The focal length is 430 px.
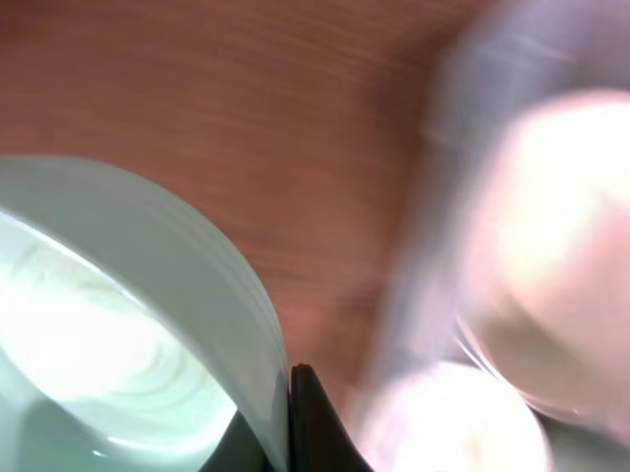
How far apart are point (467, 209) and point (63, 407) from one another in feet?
0.92

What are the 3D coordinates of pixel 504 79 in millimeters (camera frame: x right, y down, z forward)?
(147, -123, 340)

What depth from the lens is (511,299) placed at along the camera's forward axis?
0.33m

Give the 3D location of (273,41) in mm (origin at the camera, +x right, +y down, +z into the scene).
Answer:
(-31, -142, 309)

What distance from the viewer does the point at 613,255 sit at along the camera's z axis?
1.081 ft

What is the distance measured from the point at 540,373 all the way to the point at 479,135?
179 millimetres

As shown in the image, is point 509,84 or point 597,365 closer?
point 597,365

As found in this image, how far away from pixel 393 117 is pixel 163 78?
172 mm

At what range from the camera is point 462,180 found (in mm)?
341

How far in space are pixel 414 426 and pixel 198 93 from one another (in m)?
0.30

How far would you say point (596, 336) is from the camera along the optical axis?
322 millimetres

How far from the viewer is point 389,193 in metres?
0.33

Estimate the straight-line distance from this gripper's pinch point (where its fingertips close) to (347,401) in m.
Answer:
0.27

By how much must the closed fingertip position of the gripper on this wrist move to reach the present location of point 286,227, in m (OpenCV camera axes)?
(-0.015, -0.040, 0.226)

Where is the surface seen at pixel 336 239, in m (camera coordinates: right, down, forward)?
(0.016, 0.002, 0.329)

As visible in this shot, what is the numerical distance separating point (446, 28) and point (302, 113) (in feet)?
0.43

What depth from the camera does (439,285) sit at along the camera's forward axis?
34.5 cm

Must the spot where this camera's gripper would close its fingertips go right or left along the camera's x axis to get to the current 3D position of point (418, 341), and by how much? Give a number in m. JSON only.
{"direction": "right", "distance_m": 0.088}

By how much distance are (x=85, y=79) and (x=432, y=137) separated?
25.8cm

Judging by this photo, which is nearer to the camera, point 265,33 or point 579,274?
point 265,33

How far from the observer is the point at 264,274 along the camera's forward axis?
1.053 feet

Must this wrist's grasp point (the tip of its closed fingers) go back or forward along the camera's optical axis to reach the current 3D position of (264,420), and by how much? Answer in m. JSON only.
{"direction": "back", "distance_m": 0.029}

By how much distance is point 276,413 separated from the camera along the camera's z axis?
7.2 centimetres

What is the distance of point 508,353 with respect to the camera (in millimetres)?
310
